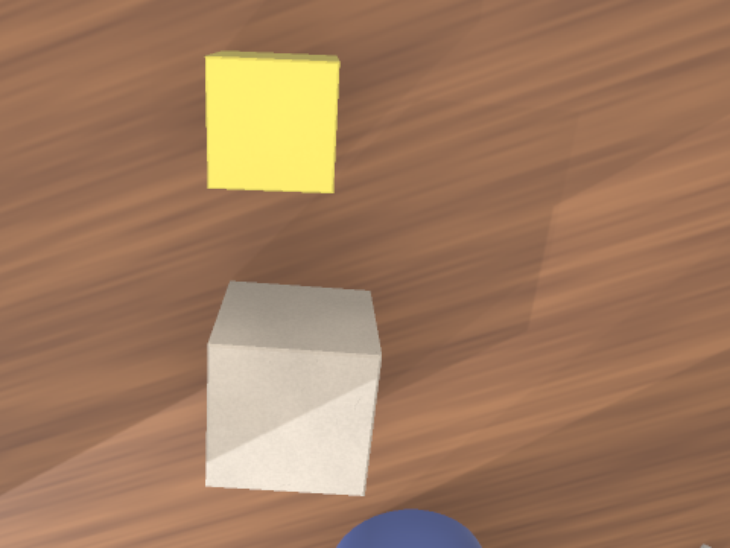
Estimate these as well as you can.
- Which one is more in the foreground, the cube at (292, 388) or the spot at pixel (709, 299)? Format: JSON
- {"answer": "cube at (292, 388)"}
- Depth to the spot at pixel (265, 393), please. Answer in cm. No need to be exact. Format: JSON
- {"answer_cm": 15}
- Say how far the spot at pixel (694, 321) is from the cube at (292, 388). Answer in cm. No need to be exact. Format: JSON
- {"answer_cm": 12}
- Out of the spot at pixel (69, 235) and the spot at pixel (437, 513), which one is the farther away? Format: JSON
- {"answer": "spot at pixel (437, 513)"}
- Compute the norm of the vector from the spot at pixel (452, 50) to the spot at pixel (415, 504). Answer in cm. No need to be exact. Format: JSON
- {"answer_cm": 14}
